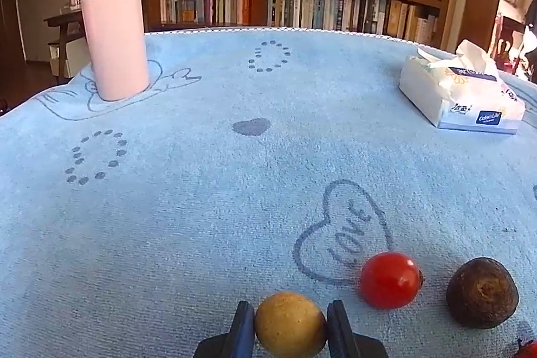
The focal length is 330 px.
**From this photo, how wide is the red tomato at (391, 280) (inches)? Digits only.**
1.2

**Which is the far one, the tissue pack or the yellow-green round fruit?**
tissue pack

